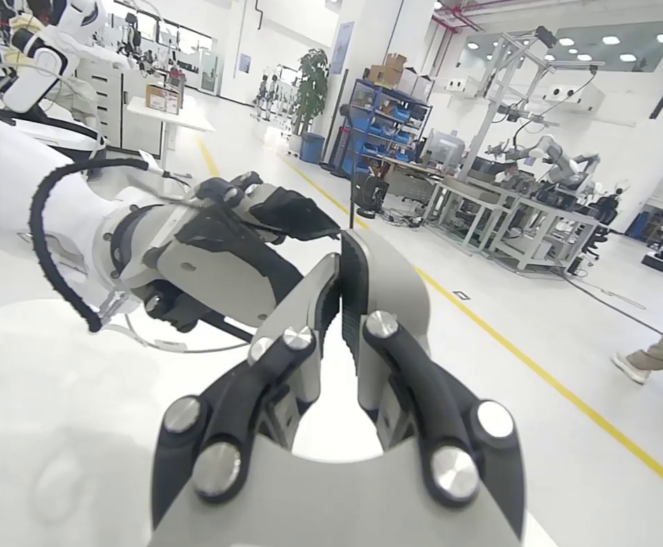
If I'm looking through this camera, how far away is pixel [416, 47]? 452.1cm.
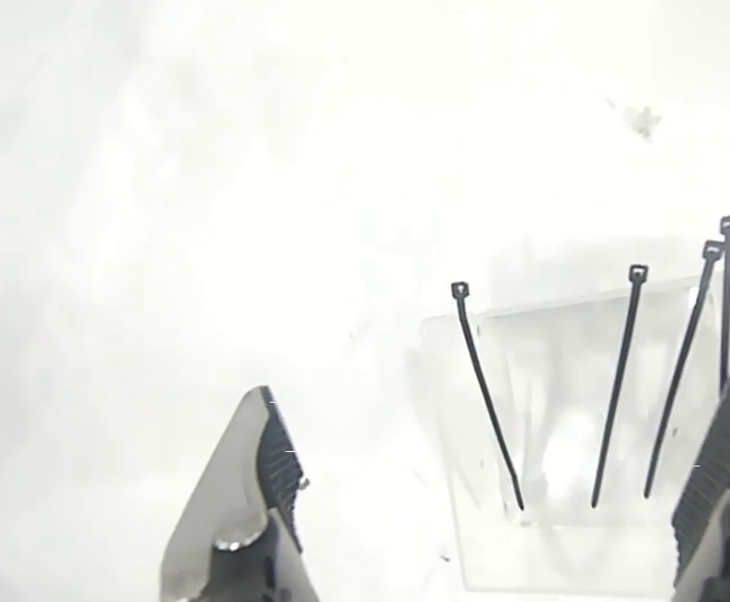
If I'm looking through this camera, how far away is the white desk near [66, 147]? 30.3cm.
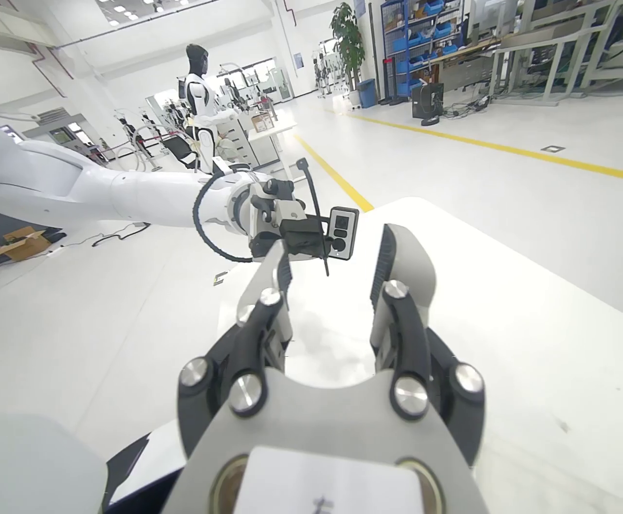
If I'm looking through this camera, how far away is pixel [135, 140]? 478.3cm.
